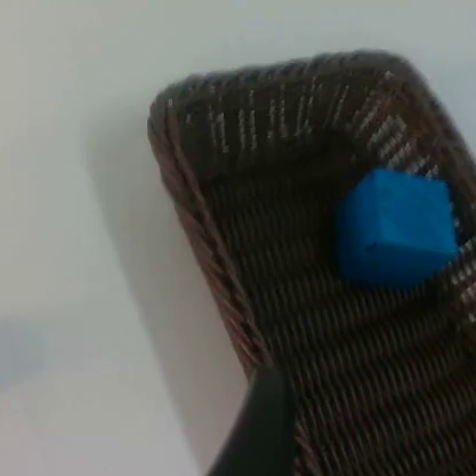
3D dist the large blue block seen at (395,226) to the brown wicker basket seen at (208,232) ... 11.1 cm
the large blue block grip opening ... 7.1 cm
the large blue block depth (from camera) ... 39.5 cm
